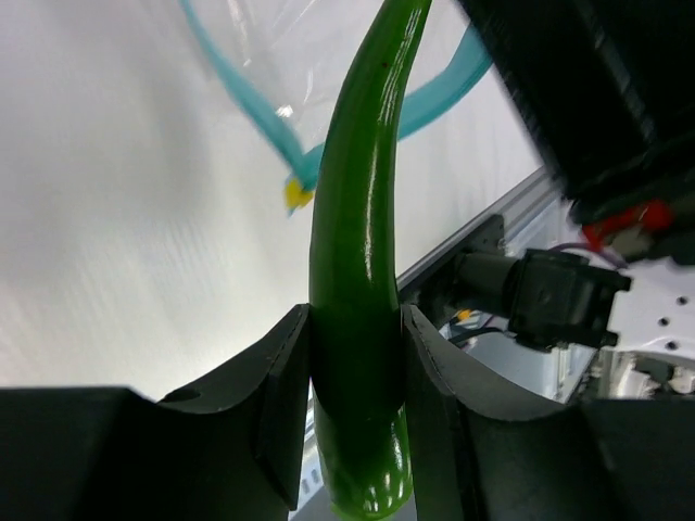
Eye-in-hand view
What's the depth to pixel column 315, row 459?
roughly 14 inches
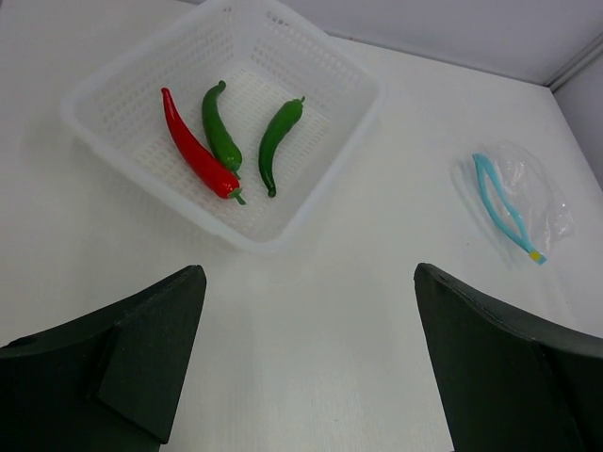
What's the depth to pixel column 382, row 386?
roughly 17 inches
